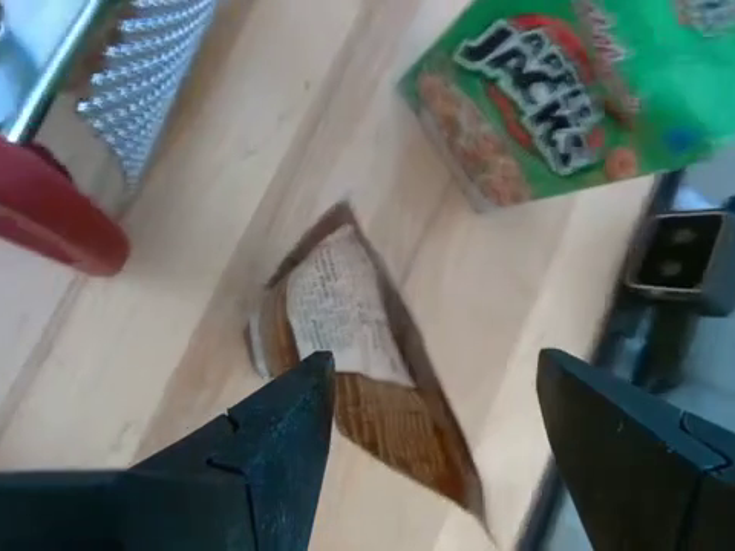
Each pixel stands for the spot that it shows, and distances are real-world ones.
The straight-line distance between pixel (x=545, y=241) and pixel (x=34, y=290) is 22.1 centimeters.
The straight-line distance between pixel (x=247, y=149) and pixel (x=42, y=296) is 9.2 centimeters.
The straight-line distance between pixel (x=414, y=159) and pixel (x=319, y=409) is 16.0 centimeters.
Pixel (x=414, y=159) is at a depth of 22.6 centimeters.
The estimated depth of pixel (x=34, y=290) from the camera is 18.0 centimeters.
The camera is separated from pixel (x=545, y=241) by 24.8 centimeters.
Given pixel (x=319, y=409) and pixel (x=340, y=170), the farther one from the lens is pixel (x=340, y=170).
From the viewpoint of this photo, pixel (x=247, y=149) is 20.3 centimeters away.
